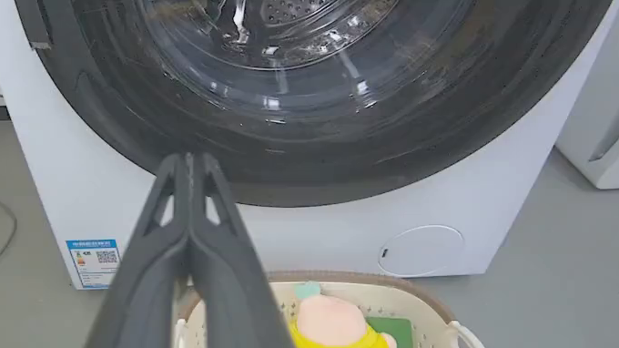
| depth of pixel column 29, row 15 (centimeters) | 31.9 |
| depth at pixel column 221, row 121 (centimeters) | 45.3 |
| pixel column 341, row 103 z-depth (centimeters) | 48.8 |
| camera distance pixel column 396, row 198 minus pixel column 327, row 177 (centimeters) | 10.4 |
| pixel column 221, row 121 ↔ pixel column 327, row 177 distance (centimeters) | 12.5 |
